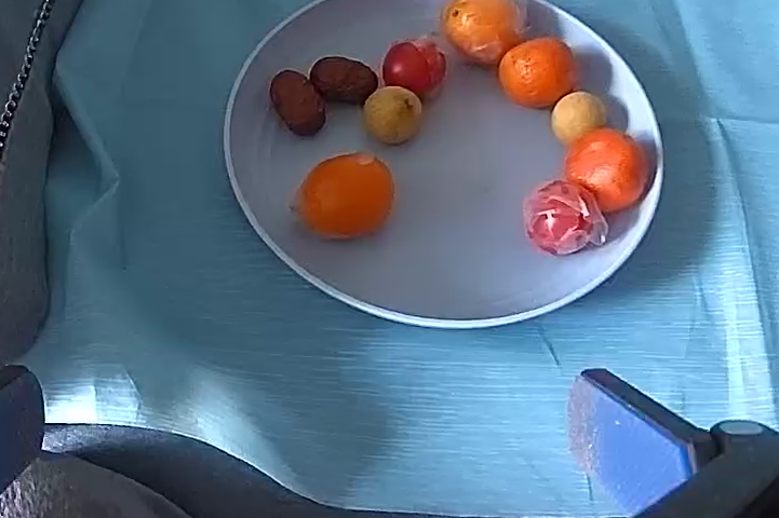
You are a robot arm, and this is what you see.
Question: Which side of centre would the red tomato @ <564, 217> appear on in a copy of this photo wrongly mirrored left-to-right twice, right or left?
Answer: Right

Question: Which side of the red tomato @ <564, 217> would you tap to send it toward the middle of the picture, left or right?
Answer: Right

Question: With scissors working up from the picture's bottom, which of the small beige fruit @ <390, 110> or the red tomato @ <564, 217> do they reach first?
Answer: The red tomato

